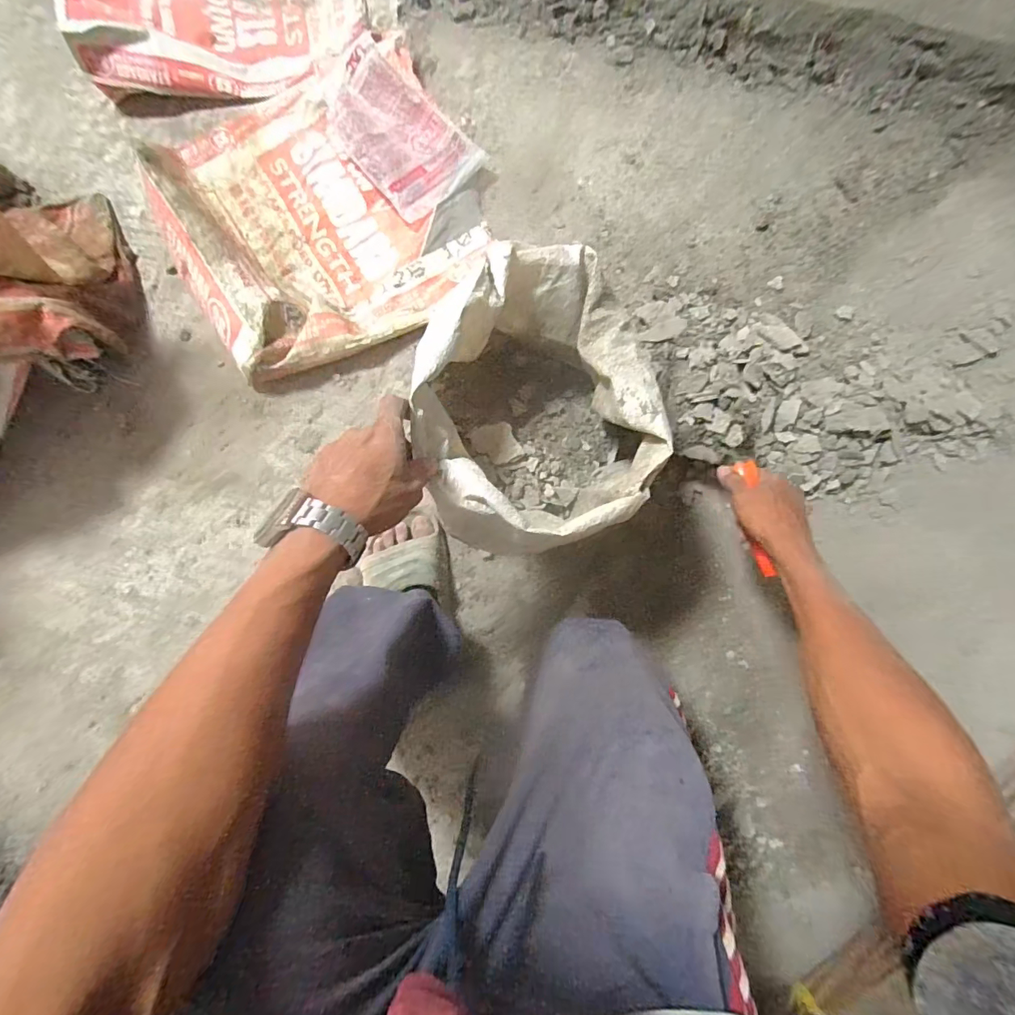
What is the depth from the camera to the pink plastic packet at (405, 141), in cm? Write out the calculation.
Edge pixels: (339, 71), (451, 196)
Actual size across the view: about 25.5 cm
Size in the image = sqrt((451 - 339)^2 + (196 - 71)^2) = 168 px
Focal length: about 480 px
Depth = focal length * actual size / size in the image = 480 * 25.5 / 168 = 72.9 cm
